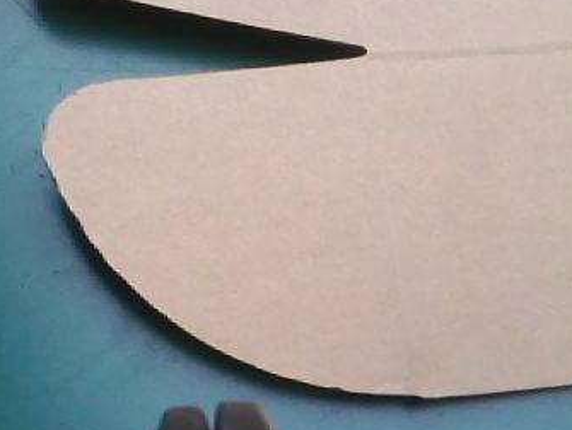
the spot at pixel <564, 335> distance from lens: 9.3 inches
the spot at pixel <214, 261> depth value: 9.0 inches
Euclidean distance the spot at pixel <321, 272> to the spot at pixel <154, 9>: 3.8 inches
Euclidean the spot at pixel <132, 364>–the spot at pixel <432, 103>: 4.7 inches
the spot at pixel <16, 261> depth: 8.7 inches
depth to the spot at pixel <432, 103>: 10.2 inches
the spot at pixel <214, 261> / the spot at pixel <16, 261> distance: 2.1 inches
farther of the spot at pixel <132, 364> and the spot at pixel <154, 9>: the spot at pixel <154, 9>
